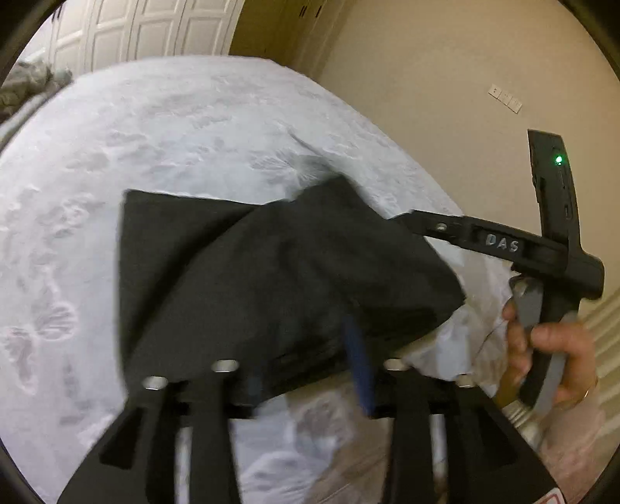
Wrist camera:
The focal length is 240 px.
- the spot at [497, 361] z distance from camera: 28 centimetres
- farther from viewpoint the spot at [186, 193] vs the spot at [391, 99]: The spot at [391, 99]
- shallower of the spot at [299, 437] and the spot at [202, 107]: The spot at [299, 437]
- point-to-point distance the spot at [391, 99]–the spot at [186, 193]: 203 centimetres
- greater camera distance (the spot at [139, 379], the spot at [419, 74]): The spot at [419, 74]
